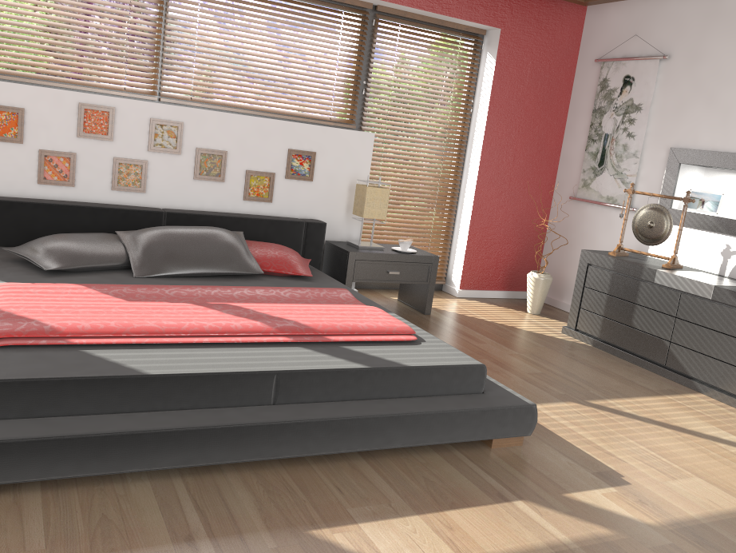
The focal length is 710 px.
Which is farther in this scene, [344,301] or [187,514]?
[344,301]

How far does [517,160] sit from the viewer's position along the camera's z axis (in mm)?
5725

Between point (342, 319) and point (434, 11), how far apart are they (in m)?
2.93

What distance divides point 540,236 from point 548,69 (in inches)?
53.7

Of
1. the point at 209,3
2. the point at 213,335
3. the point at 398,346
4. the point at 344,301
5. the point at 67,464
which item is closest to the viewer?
the point at 67,464

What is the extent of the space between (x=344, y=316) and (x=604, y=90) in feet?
11.2

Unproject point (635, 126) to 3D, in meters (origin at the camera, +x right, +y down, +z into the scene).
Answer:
(1.96, -1.10, 5.20)

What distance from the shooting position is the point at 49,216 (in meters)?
4.00

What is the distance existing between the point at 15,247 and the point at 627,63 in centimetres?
434

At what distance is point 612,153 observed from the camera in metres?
5.38

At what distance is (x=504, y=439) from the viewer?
2890 millimetres

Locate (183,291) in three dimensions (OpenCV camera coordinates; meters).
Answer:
(-0.87, 0.07, 3.31)

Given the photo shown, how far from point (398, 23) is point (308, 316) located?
3012mm

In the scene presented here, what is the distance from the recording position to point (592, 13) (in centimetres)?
563

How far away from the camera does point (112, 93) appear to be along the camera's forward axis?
4411 millimetres

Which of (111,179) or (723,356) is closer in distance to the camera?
(723,356)

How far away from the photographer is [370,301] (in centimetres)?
378

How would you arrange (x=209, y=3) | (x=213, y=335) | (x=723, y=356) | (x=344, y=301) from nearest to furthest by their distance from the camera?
(x=213, y=335), (x=344, y=301), (x=723, y=356), (x=209, y=3)

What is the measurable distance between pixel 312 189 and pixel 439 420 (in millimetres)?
2563

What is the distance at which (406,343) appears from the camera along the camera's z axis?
3.08m

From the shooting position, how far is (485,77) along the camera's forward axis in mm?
5526

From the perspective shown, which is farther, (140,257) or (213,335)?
(140,257)

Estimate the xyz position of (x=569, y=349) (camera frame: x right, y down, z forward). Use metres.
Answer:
(1.30, 0.47, 4.58)
